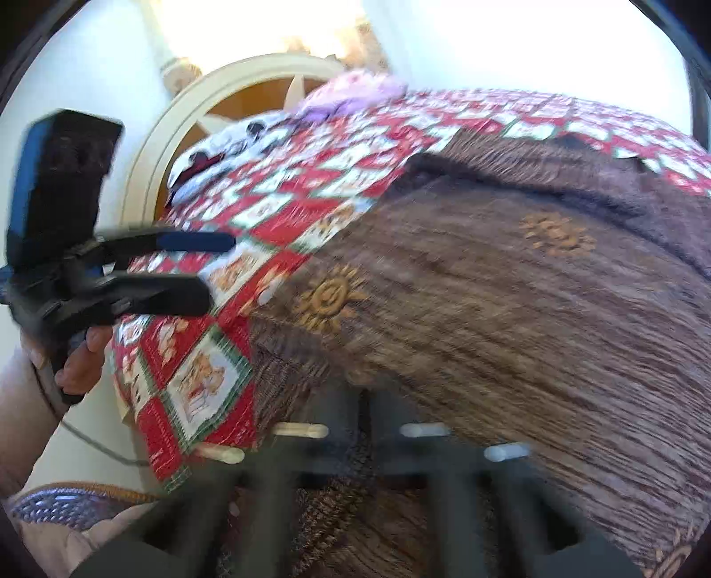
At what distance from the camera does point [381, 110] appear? 73.8 centimetres
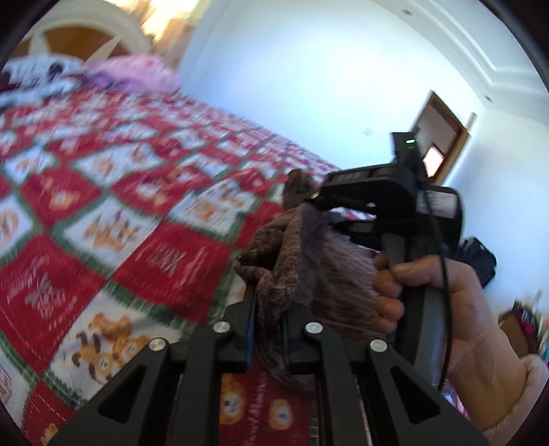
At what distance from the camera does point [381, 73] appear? 142.9 centimetres
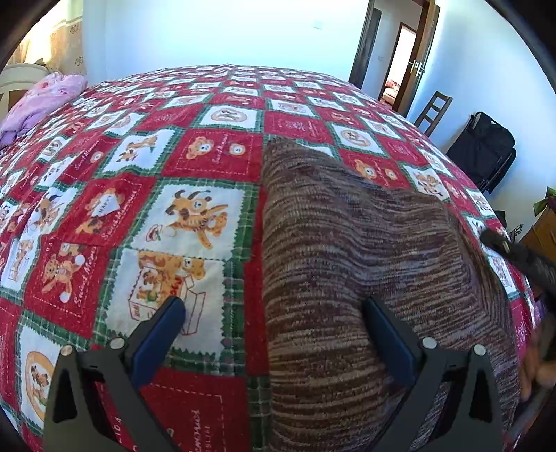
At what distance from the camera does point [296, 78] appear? 54.9 centimetres
